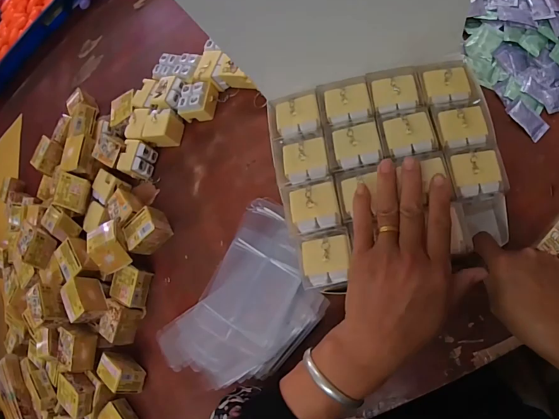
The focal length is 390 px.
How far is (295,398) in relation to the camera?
0.275 metres

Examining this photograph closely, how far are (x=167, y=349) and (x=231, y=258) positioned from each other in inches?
5.69

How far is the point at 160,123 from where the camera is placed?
500 millimetres

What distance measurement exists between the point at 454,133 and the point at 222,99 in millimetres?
322

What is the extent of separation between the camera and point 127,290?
47.0 centimetres

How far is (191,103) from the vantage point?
1.629 ft

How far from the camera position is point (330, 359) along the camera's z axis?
10.84 inches

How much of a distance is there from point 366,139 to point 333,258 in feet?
0.385

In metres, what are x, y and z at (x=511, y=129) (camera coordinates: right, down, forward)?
(0.260, -0.098, 0.383)

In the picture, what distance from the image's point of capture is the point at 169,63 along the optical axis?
533mm

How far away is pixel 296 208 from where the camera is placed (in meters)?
0.363

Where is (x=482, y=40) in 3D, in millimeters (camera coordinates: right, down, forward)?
(237, -222, 406)

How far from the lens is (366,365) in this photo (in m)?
0.265

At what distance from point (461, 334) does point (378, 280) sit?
15.7 centimetres

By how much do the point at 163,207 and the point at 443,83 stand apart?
1.267 ft

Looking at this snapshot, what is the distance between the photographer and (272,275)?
16.58 inches

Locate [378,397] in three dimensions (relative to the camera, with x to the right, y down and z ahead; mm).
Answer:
(96, 205, 376)

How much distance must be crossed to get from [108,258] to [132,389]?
0.550 ft
